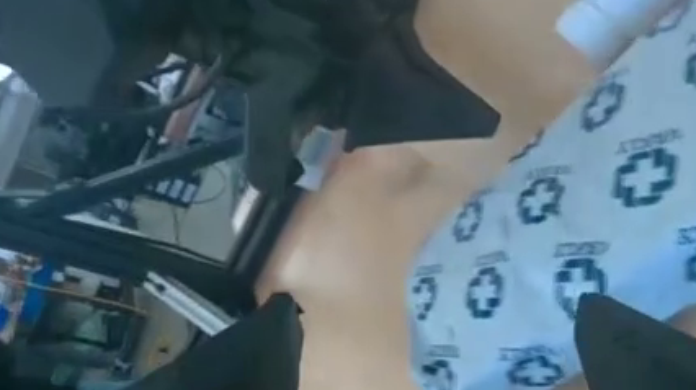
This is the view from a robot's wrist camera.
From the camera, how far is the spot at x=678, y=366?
66 millimeters
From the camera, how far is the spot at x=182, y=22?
269 millimeters
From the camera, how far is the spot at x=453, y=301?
240 millimeters
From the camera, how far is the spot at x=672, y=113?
175 millimeters
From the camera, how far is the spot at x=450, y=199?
352 millimeters
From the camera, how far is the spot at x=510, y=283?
215 millimeters
